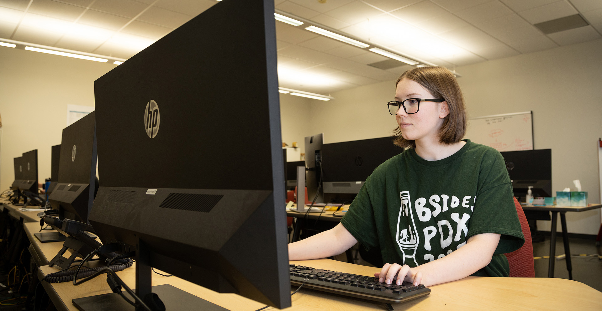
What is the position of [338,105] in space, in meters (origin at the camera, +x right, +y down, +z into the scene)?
(0.86, -1.14, 8.63)

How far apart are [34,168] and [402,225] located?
3.65 m

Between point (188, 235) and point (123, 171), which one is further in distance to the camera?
point (123, 171)

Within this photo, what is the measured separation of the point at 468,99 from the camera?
21.3 feet

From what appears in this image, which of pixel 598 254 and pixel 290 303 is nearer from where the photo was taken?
pixel 290 303

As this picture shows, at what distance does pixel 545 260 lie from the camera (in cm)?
402

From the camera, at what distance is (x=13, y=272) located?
327 centimetres

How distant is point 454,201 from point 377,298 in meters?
0.49

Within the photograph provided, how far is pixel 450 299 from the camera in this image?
0.74 metres

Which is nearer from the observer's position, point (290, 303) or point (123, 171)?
point (290, 303)

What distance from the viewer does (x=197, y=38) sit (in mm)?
522

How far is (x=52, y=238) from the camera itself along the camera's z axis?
1528 mm

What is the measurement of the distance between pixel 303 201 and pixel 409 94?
5.45 feet

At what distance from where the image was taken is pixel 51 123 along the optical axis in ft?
19.2

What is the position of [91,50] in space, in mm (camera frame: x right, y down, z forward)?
(-3130, -1573, 5621)

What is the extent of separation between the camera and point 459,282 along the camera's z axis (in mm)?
858

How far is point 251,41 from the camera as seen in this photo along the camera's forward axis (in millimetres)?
423

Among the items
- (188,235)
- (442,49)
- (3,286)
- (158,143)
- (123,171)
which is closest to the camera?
(188,235)

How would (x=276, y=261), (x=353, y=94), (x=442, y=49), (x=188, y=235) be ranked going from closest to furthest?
(x=276, y=261), (x=188, y=235), (x=442, y=49), (x=353, y=94)

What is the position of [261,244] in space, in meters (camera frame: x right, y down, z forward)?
(-0.04, 0.10, 0.41)

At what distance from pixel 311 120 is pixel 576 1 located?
5907 mm

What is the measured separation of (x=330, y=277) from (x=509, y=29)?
529 cm

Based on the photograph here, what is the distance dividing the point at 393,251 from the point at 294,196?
8.48 feet
